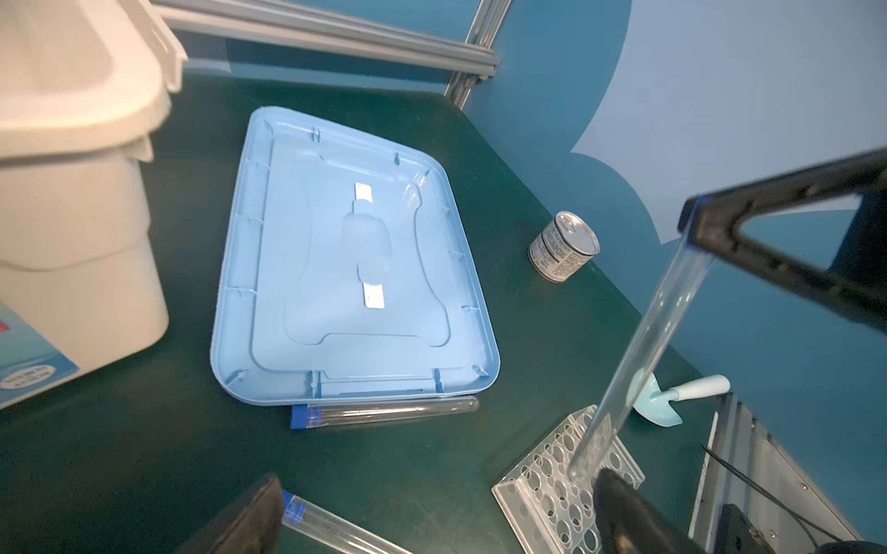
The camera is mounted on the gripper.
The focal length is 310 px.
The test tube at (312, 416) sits 15.8 cm from the gripper's fingertips.
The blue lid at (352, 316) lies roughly 20.6 cm from the fingertips.
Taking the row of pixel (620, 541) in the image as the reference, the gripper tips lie above it.
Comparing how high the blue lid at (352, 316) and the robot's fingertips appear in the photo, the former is higher.
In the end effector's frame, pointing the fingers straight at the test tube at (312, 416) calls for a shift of 8.7 cm to the left and 7.7 cm down.
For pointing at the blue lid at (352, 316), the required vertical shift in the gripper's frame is down.
